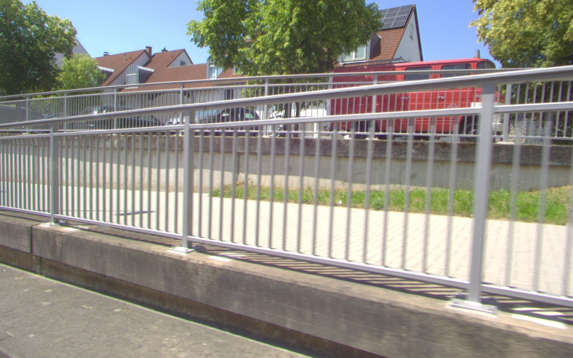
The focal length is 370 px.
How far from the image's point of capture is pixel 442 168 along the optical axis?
22.7 ft

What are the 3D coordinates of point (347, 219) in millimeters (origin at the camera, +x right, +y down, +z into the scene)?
(893, 563, 5408)

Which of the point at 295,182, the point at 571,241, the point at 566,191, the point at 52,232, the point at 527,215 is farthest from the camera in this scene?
the point at 295,182

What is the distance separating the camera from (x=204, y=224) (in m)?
4.84

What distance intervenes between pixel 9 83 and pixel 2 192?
16.8 meters

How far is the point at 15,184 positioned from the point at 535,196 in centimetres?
830

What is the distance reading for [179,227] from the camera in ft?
15.2

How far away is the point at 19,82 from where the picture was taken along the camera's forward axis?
18.4 metres

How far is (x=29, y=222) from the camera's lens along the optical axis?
16.0 feet

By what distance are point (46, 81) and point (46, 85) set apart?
29 cm

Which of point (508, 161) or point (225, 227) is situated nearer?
point (225, 227)

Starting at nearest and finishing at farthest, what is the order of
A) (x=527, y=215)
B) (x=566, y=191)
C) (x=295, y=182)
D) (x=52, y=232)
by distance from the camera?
(x=52, y=232)
(x=527, y=215)
(x=566, y=191)
(x=295, y=182)

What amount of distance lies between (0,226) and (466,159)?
746cm

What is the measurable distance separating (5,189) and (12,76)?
1628 cm

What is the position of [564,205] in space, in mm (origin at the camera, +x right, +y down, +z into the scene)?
(4281, 386, 5649)

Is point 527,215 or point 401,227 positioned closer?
point 401,227

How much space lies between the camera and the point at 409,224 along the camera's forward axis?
5.02m

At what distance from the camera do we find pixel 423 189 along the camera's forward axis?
702 cm

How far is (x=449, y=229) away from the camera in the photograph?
15.6 feet

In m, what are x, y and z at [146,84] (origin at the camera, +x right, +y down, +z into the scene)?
(-3.63, -2.37, 9.65)

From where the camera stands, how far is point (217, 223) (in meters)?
5.12

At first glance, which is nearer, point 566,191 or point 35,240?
point 35,240

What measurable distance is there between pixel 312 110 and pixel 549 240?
26.4 m
